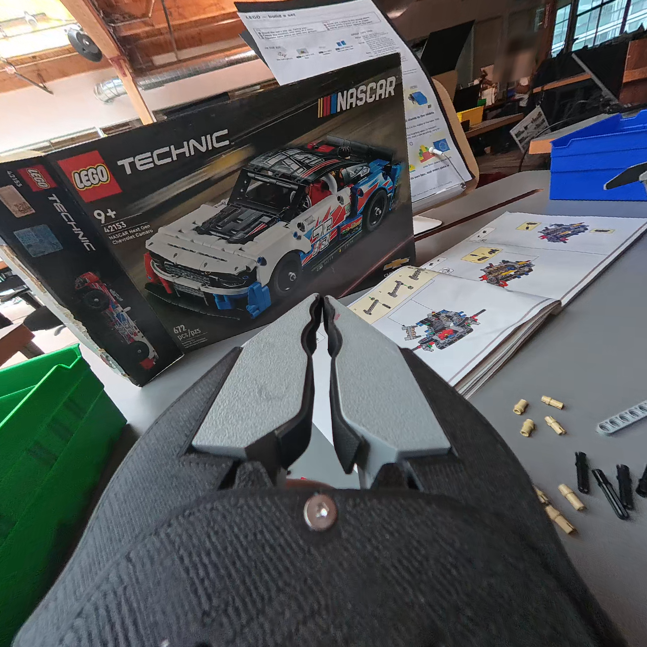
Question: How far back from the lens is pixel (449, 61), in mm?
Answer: Roughly 1586 mm

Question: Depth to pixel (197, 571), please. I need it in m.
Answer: Roughly 0.04 m

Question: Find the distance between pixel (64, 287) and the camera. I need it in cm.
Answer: Roughly 29 cm

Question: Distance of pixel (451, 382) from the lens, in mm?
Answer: Roughly 226 mm

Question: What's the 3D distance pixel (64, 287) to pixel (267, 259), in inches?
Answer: Roughly 9 in

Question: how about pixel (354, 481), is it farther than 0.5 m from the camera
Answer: No

